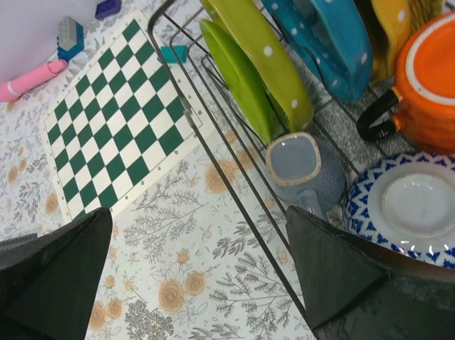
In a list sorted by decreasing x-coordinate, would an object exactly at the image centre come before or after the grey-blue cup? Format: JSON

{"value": "after"}

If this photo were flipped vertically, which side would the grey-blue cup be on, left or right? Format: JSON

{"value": "right"}

